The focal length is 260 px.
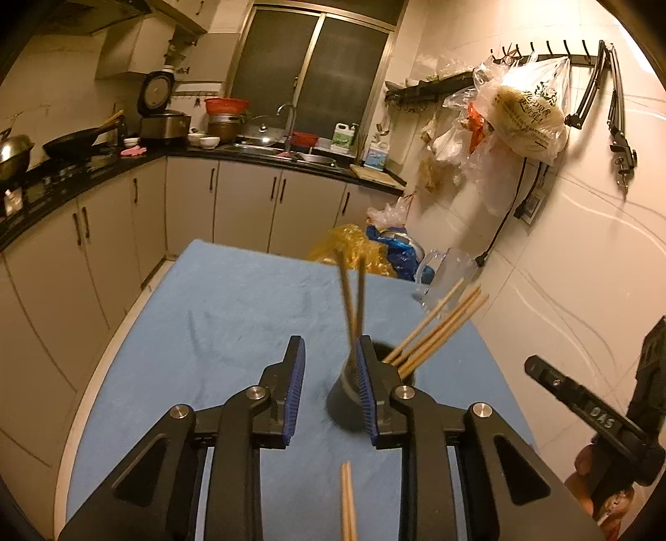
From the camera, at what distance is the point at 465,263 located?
0.49 meters

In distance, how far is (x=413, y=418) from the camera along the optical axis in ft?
0.21

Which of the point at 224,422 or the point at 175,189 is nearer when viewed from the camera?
the point at 224,422

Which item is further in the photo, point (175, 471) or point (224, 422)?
point (224, 422)

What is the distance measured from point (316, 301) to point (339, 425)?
248mm

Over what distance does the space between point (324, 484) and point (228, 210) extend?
4.749 feet

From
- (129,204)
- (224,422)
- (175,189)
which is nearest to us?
(224,422)

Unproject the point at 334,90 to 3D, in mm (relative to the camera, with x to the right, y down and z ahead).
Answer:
(29, -1395, 1541)

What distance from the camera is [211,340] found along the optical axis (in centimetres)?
34.0

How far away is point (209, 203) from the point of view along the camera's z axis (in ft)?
4.40

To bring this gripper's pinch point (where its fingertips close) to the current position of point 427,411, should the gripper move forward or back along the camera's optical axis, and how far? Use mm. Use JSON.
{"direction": "back", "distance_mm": 64}

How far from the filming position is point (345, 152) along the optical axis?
1.73 m

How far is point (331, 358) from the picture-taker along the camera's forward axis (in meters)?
0.38

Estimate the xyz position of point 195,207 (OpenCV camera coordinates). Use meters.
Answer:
(-0.808, -0.417, 1.345)

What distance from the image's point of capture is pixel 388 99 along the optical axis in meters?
1.49

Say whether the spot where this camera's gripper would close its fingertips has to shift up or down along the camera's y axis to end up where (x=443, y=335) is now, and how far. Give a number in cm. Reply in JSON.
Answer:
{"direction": "down", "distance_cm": 2.9}

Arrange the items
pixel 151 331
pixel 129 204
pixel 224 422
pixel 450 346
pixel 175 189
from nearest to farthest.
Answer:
pixel 224 422, pixel 151 331, pixel 450 346, pixel 129 204, pixel 175 189

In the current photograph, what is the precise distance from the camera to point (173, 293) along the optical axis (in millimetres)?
387

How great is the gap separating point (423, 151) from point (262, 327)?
3.935 ft

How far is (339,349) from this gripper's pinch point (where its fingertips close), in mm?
281

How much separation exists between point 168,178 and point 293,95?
1.06 m

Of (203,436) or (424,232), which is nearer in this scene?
(203,436)

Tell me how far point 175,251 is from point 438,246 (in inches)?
62.12

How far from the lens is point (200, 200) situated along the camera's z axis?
4.336 ft

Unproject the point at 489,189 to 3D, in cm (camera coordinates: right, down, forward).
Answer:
(45.6, -25.2, 60.2)

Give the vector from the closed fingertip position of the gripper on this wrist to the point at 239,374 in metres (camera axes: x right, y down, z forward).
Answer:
(-0.121, 0.096, 0.179)

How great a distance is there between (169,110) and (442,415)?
81.84 inches
